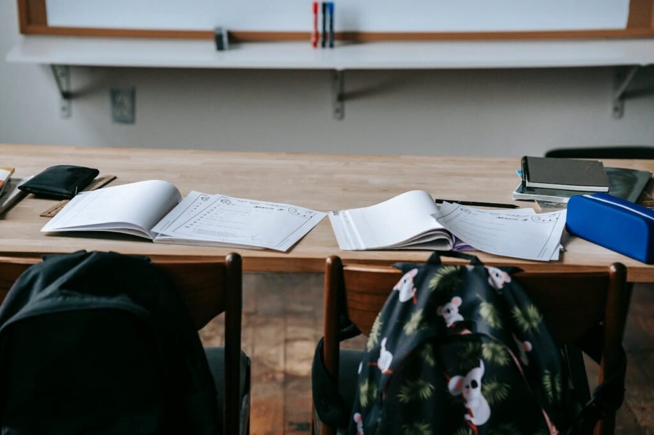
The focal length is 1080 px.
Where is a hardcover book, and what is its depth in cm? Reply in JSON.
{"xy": [564, 173], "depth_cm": 181.1}
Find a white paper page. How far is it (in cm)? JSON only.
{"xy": [237, 222], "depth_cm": 164.4}
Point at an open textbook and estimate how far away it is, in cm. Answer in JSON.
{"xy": [184, 217], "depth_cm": 165.7}
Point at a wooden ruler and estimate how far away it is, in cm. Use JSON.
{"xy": [88, 188], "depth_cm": 178.3}
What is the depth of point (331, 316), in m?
1.40
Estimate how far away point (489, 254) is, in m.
1.55
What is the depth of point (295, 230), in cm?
162.7
